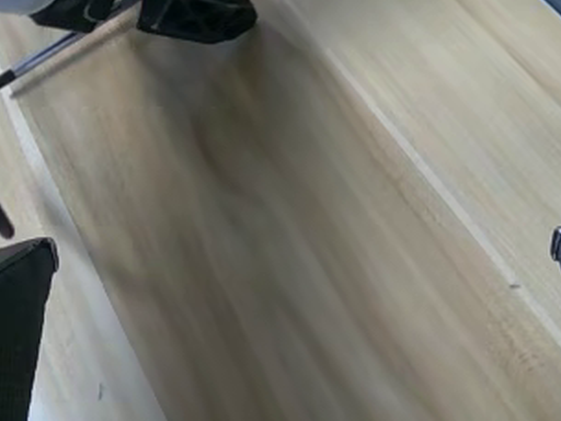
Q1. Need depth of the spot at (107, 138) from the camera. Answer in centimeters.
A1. 33.2 cm.

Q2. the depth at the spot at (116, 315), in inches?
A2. 11.6 in.

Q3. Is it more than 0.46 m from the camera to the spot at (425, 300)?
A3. No.

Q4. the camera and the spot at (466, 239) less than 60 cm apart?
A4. Yes.

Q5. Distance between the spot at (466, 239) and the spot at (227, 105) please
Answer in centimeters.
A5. 12.2 cm.

